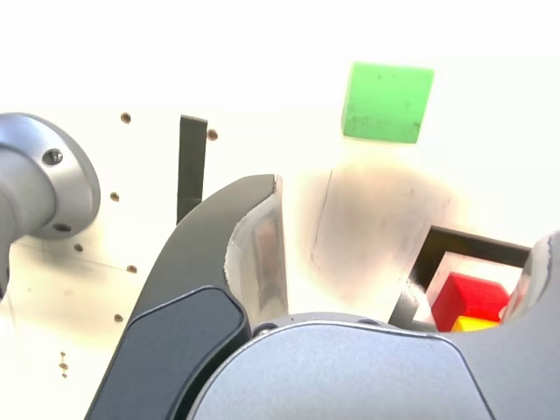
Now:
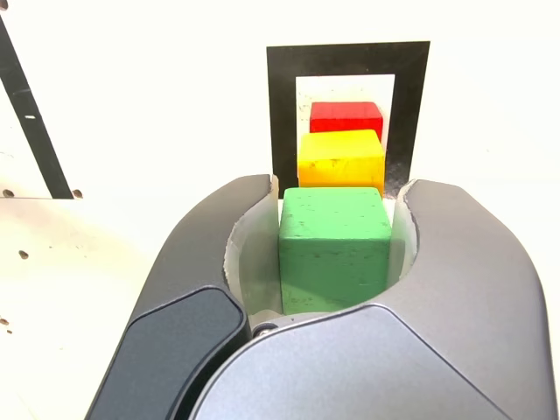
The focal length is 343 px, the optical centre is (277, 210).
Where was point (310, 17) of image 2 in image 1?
[476, 216]
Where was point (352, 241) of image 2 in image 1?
out of view
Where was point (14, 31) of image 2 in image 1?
[210, 156]
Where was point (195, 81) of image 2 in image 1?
[358, 232]
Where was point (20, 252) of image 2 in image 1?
[116, 315]
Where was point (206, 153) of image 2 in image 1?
[341, 283]
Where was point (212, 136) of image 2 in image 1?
[353, 272]
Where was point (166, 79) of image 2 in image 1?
[333, 224]
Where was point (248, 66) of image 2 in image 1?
[409, 233]
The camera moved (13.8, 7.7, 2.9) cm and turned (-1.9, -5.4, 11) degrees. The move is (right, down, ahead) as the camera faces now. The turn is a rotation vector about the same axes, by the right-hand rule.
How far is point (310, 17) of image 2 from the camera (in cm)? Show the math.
In image 1: (476, 216)
Lens distortion: small
Corrected for the turn = (476, 216) rotated by (1.9, 5.4, -11) degrees = (518, 161)
Disparity in x = 518 - 310 = 208 px
Pixels from centre = 518 - 277 = 241 px
Depth = (focal length * move right - pixels from centre * move ahead) / disparity = (343 * 13.8 - 241 * 2.9) / 208 = (4733.4 - 698.9) / 208 = 4034.5 / 208 = 19.4 cm
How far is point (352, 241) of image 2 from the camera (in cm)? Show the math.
In image 1: out of view, so can't triangulate
Depth by eye ≈ 11.0 cm
